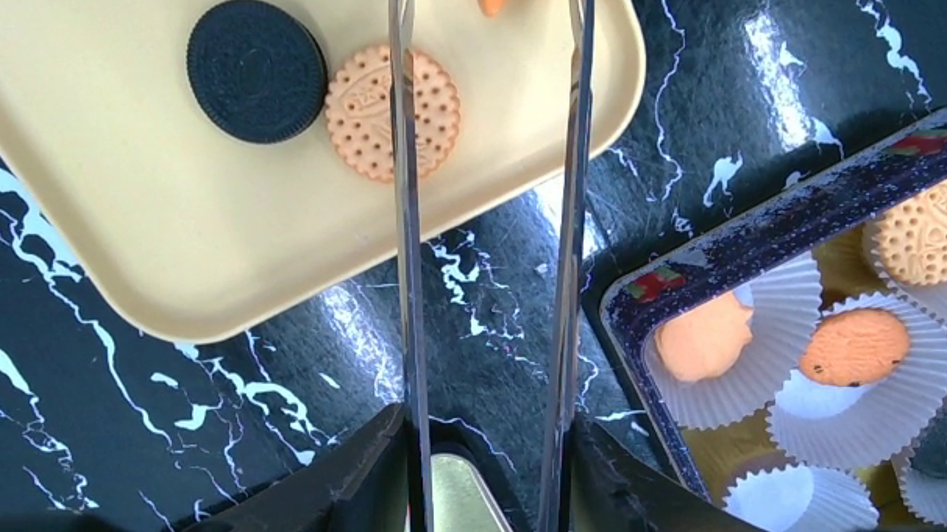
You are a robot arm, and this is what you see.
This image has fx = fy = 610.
is the round orange cookie at pixel (x=858, y=347) down or up from the yellow tray at pixel (x=200, y=230) in the frame
(a) down
(b) up

a

which way would the round orange cookie at pixel (x=858, y=347) have to go, left or right, to be in the middle of the frame horizontally?
(a) right
(b) left

b

Select right or left: where is the yellow tray at pixel (x=200, y=230) relative to the pale round biscuit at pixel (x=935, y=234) in the photo?
(a) right
(b) left

b

camera frame: the location of the black cookie at pixel (x=255, y=61) relative to the yellow tray at pixel (x=200, y=230), as left/right, up/down, forward/back distances?
(a) left: 3.2 centimeters, up: 5.2 centimeters, back: 2.8 centimeters
(b) right: 3.2 centimeters, up: 5.2 centimeters, back: 2.8 centimeters
(c) left: 3.2 centimeters, down: 5.2 centimeters, back: 2.8 centimeters
(d) right: 3.2 centimeters, down: 5.2 centimeters, back: 2.8 centimeters

b

